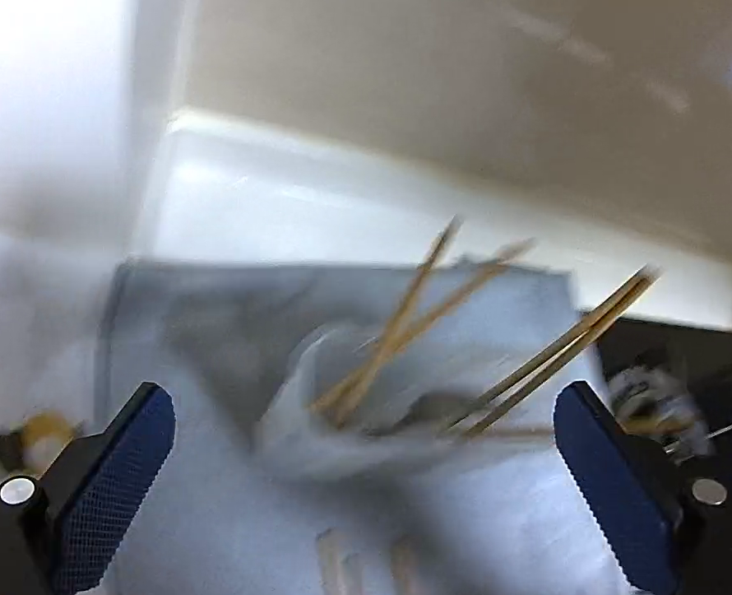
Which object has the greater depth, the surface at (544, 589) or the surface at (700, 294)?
The surface at (700, 294)
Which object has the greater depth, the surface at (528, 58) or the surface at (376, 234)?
The surface at (376, 234)
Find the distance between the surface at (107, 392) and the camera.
32 centimeters
